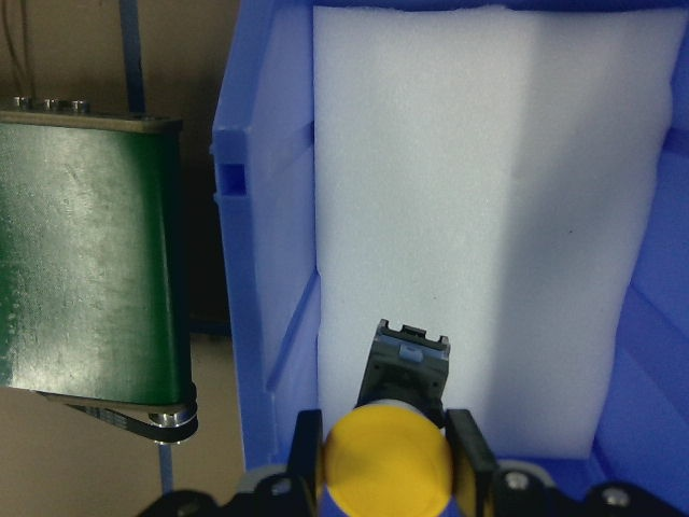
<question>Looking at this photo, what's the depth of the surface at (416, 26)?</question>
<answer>Looking through the camera, the surface at (416, 26) is about 23.4 centimetres away.</answer>
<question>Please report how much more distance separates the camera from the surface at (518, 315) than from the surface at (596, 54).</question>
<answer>Compared with the surface at (596, 54), the surface at (518, 315) is farther from the lens by 5.1 centimetres.</answer>
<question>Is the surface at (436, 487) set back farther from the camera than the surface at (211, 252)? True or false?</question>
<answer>False</answer>
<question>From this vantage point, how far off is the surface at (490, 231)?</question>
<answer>The surface at (490, 231) lies at roughly 26.6 centimetres from the camera.</answer>
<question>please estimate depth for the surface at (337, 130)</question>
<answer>As far as I can tell, the surface at (337, 130) is 25.3 centimetres from the camera.</answer>
